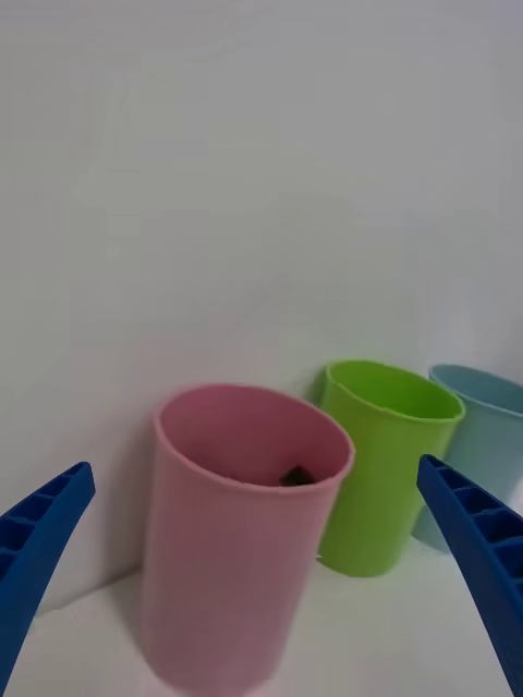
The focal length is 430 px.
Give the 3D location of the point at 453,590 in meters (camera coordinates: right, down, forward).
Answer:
(0.238, 0.295, 0.521)

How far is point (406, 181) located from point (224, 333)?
30.0 centimetres

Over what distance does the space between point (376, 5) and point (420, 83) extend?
101mm

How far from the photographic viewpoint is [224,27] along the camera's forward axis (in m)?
0.329

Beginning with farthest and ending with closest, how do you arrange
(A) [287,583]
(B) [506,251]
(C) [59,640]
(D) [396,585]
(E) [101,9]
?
(B) [506,251]
(D) [396,585]
(C) [59,640]
(A) [287,583]
(E) [101,9]

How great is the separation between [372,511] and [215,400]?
0.744 ft

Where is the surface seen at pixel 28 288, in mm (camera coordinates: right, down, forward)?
(-164, -44, 301)

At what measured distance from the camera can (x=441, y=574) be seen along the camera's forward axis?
1.787 ft

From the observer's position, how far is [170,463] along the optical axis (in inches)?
11.94

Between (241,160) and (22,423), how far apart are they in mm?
282

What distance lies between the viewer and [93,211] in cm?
31.1

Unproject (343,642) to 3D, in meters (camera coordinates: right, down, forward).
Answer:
(0.085, 0.296, 0.431)

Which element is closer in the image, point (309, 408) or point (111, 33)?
point (111, 33)

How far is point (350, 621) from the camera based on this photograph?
1.496 feet

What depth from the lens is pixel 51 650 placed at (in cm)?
37.1

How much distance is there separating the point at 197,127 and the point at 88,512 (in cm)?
35.0

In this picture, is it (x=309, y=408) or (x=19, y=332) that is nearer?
(x=19, y=332)

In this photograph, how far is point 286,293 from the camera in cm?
45.8

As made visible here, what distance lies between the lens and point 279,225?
0.422 metres

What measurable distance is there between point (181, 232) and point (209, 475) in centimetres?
20.0

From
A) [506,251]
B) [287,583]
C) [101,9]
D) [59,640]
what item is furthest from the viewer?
[506,251]

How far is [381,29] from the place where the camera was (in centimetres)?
42.5

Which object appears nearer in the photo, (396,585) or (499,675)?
(499,675)
